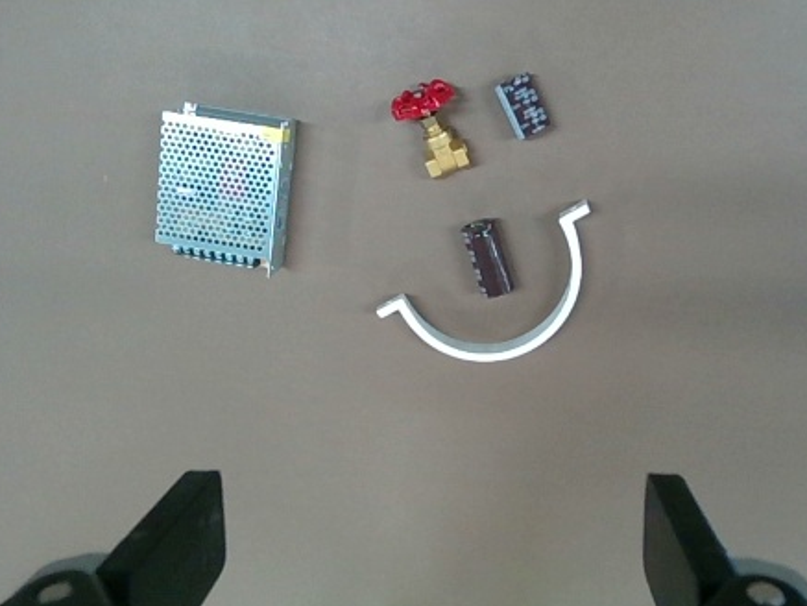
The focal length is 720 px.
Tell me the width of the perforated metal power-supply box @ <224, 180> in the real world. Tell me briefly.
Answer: Width-wise, the perforated metal power-supply box @ <224, 180> comes in at 104 mm.
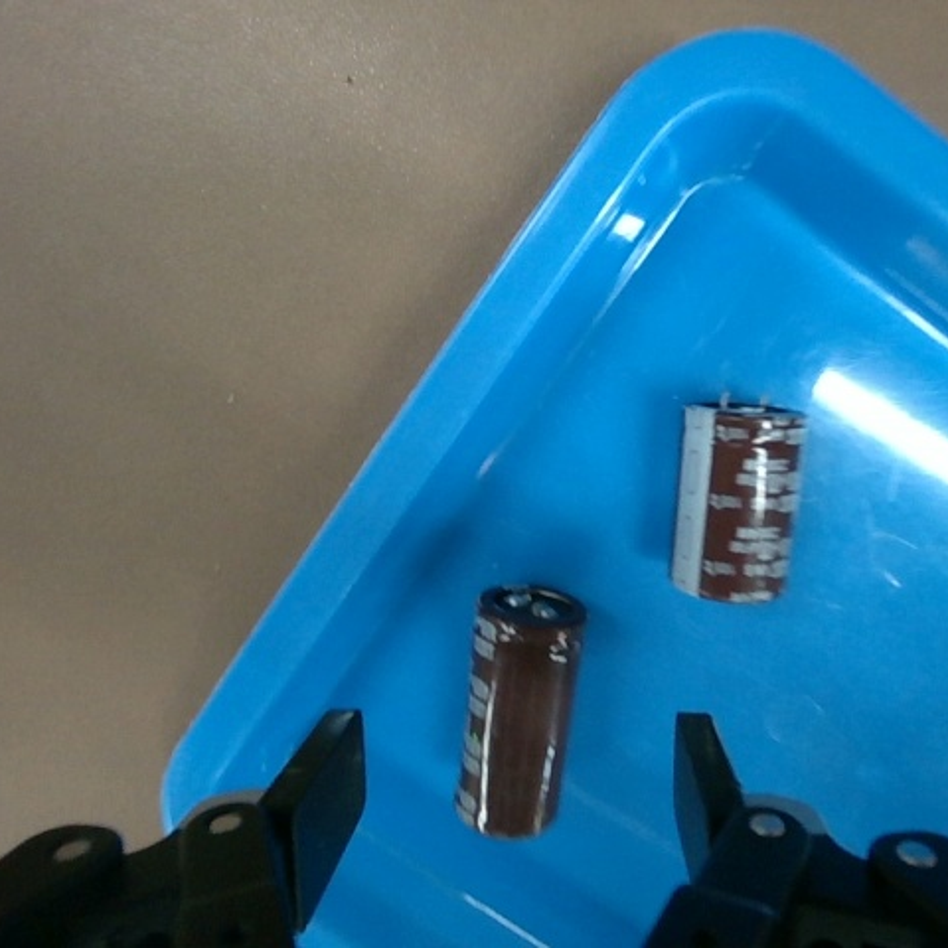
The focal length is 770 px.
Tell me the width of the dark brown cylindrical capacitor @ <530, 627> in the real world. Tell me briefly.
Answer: Width-wise, the dark brown cylindrical capacitor @ <530, 627> comes in at 27 mm.
